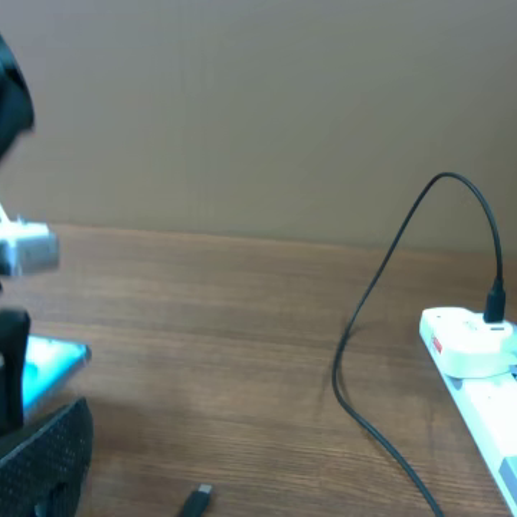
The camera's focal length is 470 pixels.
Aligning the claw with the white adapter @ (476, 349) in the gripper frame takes 11.9 cm to the right and 14.0 cm down.
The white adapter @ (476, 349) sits 28.8 cm from the gripper's fingertips.
